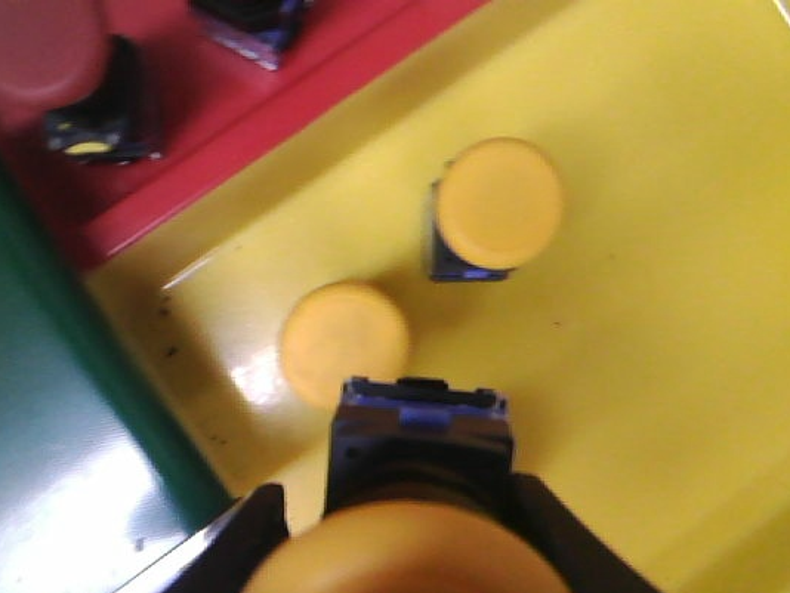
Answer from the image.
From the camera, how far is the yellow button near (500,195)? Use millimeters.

Close to 214 mm.

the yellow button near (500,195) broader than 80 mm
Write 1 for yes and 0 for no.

0

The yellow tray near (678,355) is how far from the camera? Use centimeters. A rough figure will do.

Approximately 29 cm.

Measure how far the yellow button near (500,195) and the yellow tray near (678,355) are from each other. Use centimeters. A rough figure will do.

Just about 12 cm.

